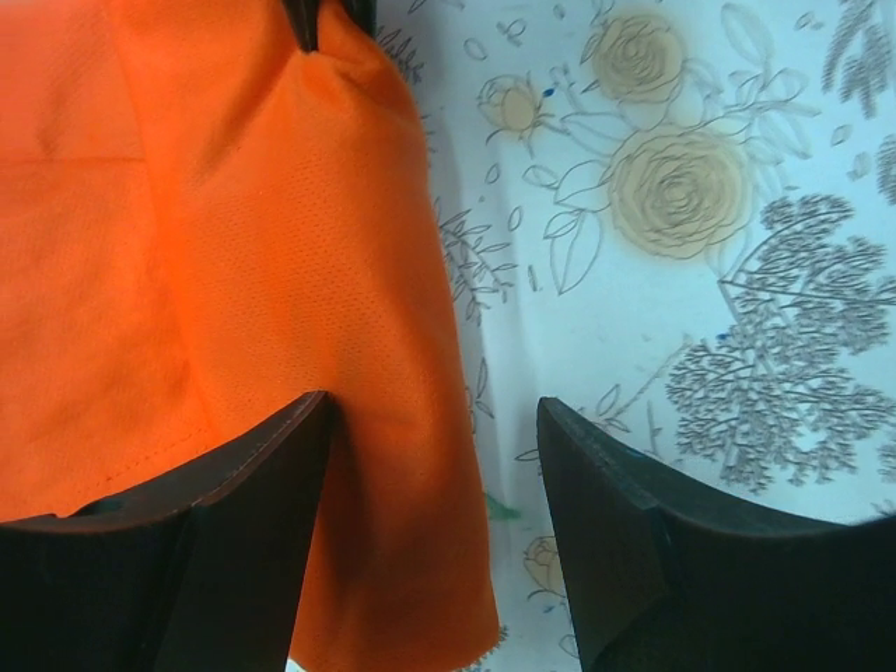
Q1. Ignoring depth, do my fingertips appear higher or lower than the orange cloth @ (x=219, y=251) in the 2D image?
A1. Lower.

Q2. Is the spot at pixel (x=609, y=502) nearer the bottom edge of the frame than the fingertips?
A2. Yes.

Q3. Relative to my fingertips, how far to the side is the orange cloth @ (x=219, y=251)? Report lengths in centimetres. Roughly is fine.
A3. 6 cm left.

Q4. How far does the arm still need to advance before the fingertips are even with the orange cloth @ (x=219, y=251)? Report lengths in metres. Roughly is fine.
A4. Approx. 0.03 m.

